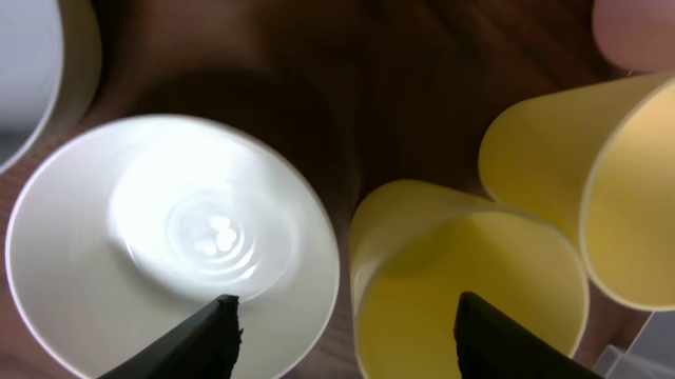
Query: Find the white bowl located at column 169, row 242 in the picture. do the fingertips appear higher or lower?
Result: lower
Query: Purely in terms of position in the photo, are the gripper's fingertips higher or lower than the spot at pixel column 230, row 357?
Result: higher
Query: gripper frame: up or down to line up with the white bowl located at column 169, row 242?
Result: down
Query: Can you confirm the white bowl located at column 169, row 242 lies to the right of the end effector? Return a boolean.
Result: false
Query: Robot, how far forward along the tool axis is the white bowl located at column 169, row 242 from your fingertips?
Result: 7.1 centimeters
